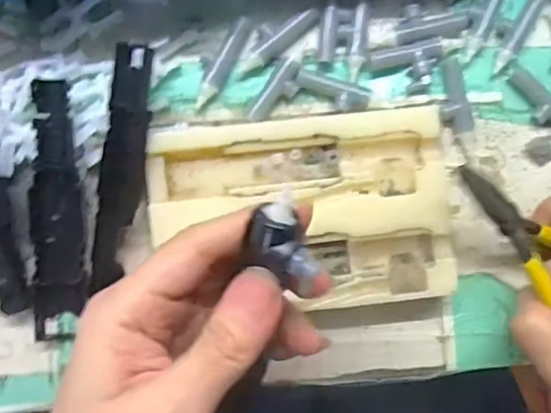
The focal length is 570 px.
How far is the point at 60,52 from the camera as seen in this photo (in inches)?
11.01

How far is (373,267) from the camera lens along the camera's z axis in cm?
26.7

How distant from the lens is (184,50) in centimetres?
28.3

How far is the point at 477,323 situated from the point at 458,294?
0.02 metres

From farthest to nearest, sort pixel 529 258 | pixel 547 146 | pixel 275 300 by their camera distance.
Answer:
pixel 547 146, pixel 529 258, pixel 275 300

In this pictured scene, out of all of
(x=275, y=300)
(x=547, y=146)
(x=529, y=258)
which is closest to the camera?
(x=275, y=300)

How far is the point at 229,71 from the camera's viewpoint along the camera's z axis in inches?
11.11

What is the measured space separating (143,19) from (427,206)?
0.540 ft

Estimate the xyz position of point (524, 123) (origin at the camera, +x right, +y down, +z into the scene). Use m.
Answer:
(0.128, -0.043, 0.288)

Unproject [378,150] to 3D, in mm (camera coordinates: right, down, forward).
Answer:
(49, -27, 271)

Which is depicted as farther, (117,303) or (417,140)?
(417,140)

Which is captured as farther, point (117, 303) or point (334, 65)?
point (334, 65)

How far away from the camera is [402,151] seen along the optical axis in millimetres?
271

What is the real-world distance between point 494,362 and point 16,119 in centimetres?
25.9

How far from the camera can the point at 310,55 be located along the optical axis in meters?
0.28

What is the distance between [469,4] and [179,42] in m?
0.15

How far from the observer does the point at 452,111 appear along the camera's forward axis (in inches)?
10.96

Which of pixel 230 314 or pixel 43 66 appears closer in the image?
pixel 230 314

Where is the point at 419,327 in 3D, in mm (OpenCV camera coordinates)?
(72, 61, 283)

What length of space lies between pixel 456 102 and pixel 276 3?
0.338 feet

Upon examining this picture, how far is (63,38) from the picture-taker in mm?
280

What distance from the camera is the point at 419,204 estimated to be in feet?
0.87

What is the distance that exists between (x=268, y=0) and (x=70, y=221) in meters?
0.15
